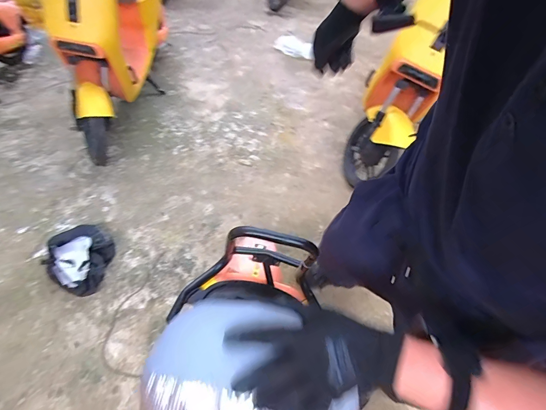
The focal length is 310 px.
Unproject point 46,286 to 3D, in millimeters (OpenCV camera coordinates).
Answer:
(-990, 354, 1337)

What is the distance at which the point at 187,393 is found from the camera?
0.335 meters

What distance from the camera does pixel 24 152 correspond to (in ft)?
6.127

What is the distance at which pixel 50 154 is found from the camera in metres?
1.850

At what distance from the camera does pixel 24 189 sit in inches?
63.64

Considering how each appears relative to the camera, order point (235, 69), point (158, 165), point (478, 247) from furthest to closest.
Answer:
1. point (235, 69)
2. point (158, 165)
3. point (478, 247)

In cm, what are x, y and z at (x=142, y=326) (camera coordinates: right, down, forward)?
(-51.9, 48.3, 123.2)

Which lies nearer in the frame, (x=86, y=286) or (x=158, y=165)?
(x=86, y=286)

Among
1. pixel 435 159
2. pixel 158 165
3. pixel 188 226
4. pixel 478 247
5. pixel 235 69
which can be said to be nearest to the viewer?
pixel 478 247

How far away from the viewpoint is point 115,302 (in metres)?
1.277

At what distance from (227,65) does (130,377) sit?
234.4 cm

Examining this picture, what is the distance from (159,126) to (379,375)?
2.052m

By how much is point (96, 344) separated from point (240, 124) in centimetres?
148.7

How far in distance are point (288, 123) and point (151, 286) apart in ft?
4.339

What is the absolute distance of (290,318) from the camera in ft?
1.227

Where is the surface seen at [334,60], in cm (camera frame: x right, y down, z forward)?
(12.9, -30.4, 65.4)

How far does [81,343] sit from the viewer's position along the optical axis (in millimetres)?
1195

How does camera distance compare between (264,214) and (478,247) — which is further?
(264,214)

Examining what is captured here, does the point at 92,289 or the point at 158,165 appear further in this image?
the point at 158,165

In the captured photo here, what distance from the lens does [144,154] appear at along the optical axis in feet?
6.229

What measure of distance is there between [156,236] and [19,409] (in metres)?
0.774

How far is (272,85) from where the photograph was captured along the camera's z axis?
239.4cm

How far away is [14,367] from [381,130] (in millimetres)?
1797
